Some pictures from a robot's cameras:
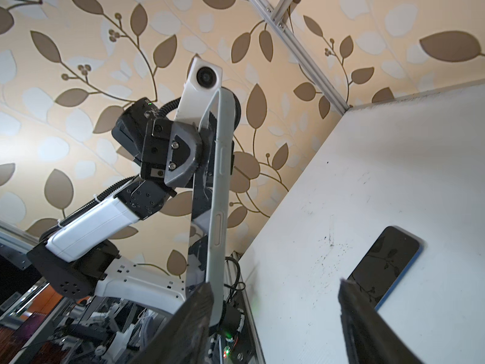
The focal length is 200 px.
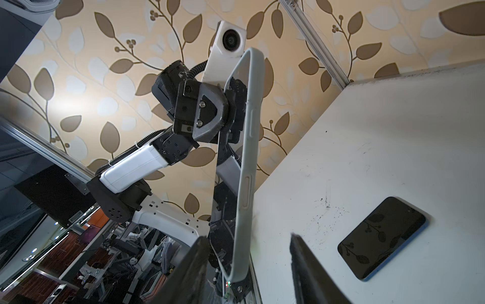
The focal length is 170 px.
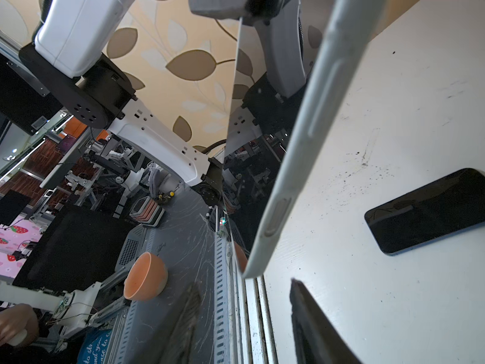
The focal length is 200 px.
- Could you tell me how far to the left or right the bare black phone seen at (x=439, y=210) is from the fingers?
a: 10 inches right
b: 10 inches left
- a: 10 inches right
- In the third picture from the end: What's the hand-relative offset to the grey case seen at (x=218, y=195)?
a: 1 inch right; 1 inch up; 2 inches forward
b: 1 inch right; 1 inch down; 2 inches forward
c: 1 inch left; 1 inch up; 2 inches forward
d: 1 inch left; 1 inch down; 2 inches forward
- c: 1 inch left; 1 inch up; 2 inches forward
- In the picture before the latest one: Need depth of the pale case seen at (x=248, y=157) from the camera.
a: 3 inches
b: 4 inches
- b: 4 inches
